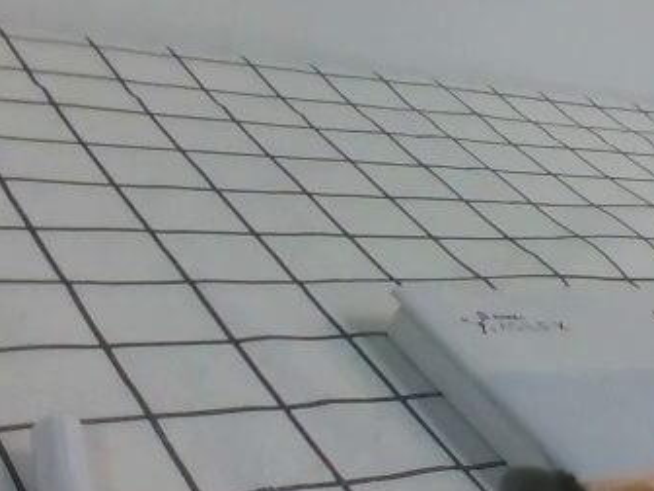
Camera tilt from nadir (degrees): 66
